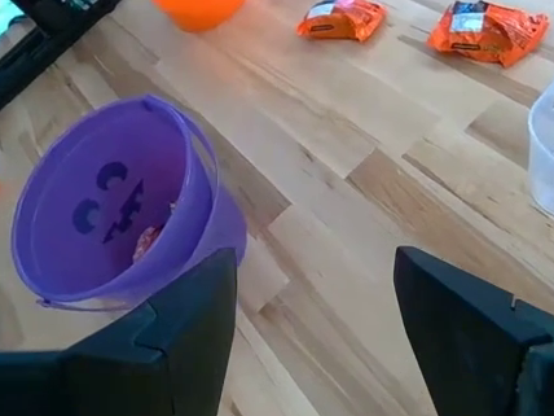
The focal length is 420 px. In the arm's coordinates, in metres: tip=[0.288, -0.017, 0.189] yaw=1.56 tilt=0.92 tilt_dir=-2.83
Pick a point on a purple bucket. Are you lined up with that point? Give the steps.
Purple bucket: at (122, 219)
Where the gripper would land, going straight down: (420, 358)
Error right in the picture: about -0.234 m
Error up in the picture: about 0.120 m
Picture right, in the arm's axes = (cos(yaw), sin(yaw)) = (cos(1.56), sin(1.56)) = (0.011, 1.000)
Picture up, in the arm's axes = (-sin(yaw), cos(yaw)) = (-1.000, 0.011)
Move = error right * picture right + error up * picture up = -0.234 * (0.011, 1.000) + 0.120 * (-1.000, 0.011) = (-0.123, -0.233) m
Target = tip + move = (0.288, -0.017) + (-0.123, -0.233) = (0.165, -0.250) m
Distance to move = sqrt((-0.123)^2 + (-0.233)^2) = 0.263 m
Lined up (within 0.02 m)? 0.263 >= 0.02, so no
